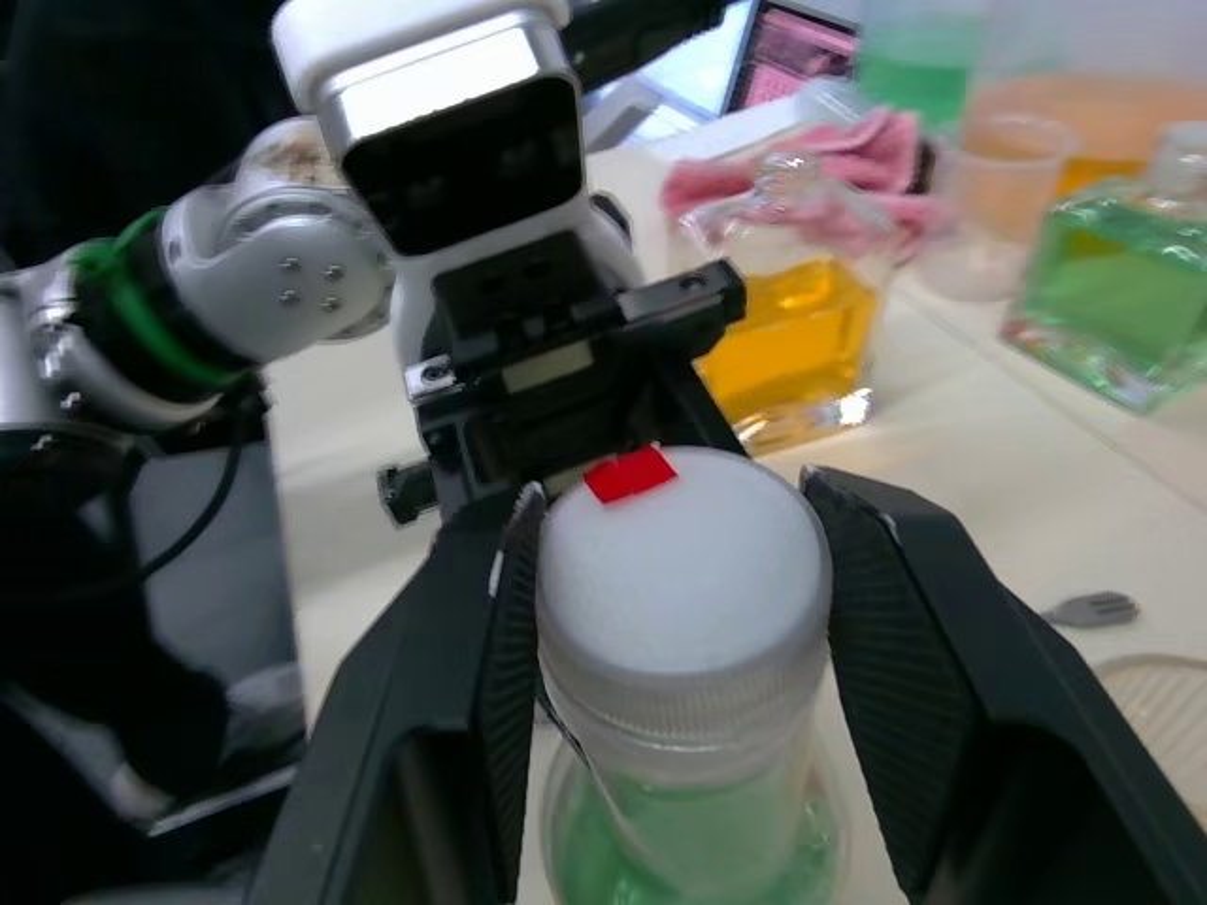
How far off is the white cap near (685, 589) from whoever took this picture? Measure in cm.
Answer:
8.4cm or so.
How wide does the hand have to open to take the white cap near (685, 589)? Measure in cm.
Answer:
Just about 3.3cm.
